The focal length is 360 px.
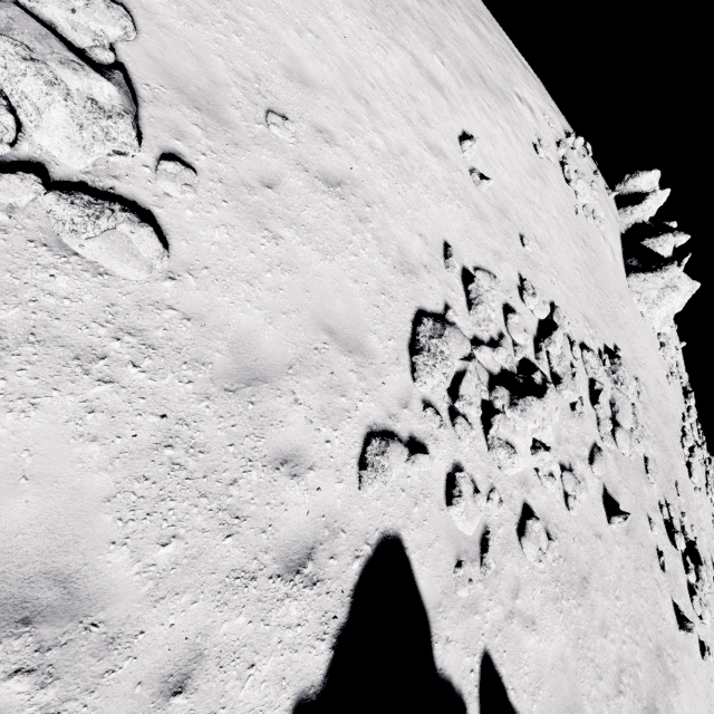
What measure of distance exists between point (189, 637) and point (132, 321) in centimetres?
310

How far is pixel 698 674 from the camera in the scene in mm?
12367

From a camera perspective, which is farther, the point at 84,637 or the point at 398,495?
the point at 398,495

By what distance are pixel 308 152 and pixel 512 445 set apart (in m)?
6.96

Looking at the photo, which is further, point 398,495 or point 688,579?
point 688,579

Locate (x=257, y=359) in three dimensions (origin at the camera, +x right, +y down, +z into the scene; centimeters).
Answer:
(-127, 4, 454)

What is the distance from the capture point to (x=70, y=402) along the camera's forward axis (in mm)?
3236

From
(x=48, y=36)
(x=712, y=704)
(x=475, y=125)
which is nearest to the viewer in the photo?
(x=48, y=36)

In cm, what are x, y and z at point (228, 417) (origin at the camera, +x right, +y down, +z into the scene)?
(-148, 70, 409)

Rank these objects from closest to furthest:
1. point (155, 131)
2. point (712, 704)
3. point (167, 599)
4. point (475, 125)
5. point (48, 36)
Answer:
point (167, 599) < point (48, 36) < point (155, 131) < point (475, 125) < point (712, 704)

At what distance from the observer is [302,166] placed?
20.4 feet

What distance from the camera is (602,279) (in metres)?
16.8

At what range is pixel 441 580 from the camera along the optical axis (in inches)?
215

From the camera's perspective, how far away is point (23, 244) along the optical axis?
3.38m

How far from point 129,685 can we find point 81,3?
705 cm

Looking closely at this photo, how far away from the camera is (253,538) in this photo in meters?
3.89

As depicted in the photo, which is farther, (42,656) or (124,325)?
(124,325)

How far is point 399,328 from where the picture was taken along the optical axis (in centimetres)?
656

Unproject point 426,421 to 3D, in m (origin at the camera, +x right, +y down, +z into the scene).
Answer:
(1.22, 1.12, 6.26)

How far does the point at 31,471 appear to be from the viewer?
9.63 ft

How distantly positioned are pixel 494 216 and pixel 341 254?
6.83 meters

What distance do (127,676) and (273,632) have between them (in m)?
1.33

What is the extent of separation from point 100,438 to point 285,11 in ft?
28.8
